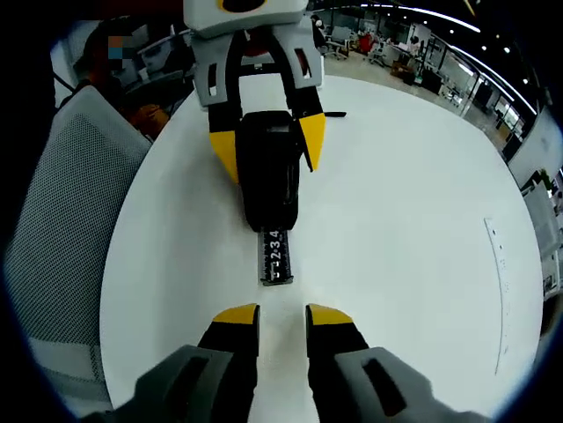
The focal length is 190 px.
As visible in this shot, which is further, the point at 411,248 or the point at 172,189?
the point at 172,189

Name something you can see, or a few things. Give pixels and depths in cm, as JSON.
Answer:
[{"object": "blade", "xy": [274, 248], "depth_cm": 15.1}, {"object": "tape measure", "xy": [268, 159], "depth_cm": 12.0}]

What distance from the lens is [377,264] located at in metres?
0.154

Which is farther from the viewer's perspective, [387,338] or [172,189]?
[172,189]

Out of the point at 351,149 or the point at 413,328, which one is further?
the point at 351,149

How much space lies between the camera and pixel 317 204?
7.26 inches

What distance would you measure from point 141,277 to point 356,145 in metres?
0.309

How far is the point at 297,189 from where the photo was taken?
14.2 cm

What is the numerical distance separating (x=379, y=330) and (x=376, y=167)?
0.617 ft

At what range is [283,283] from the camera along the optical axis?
0.473 feet

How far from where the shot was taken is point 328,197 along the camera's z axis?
18.9cm

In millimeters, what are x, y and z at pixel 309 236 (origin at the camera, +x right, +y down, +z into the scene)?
(22, 17, 168)

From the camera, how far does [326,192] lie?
0.629 feet

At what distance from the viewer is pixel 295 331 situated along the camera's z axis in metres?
0.128

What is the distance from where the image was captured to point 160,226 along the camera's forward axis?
0.170m

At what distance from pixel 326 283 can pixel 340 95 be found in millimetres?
363

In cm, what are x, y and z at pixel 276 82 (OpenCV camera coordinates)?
(-1.8, -31.1, 34.3)

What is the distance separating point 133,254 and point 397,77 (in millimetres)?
4690
